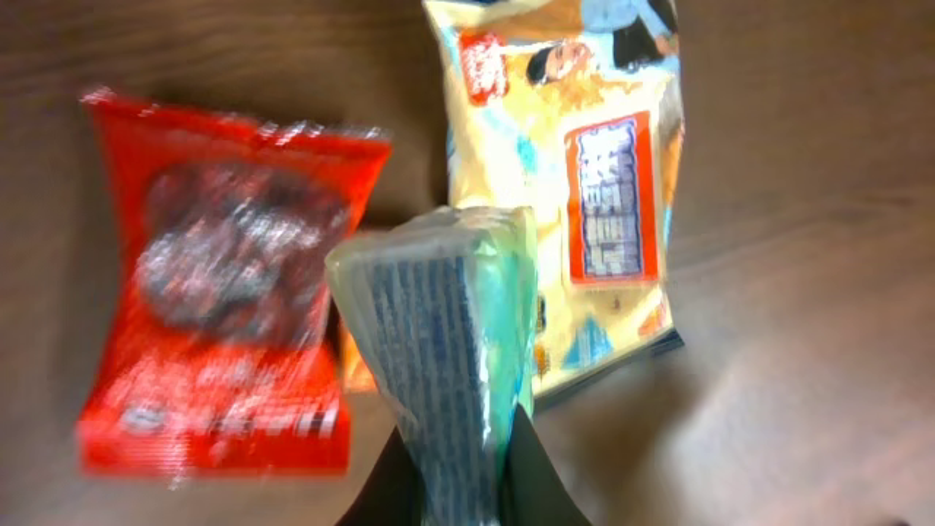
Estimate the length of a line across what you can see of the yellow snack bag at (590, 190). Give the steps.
Physical span ≈ 10.7 cm
Edge pixels: (451, 199), (674, 185)
Span in the image = √((674 - 451)² + (199 - 185)²) = 223 px
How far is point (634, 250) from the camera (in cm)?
23.5
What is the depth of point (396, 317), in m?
0.07
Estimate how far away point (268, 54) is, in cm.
21.1
